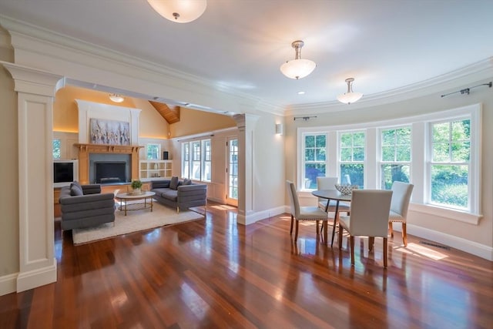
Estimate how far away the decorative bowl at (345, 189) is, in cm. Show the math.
Edge pixels: (335, 186), (358, 188)
Actual span: about 37.7 cm
Span in pixels = sqrt((358 - 335)^2 + (188 - 186)^2) = 23 px
Focal length: about 210 px
Distance from the camera = focal length * actual span / span in pixels = 210 * 37.7 / 23 = 344.2 cm
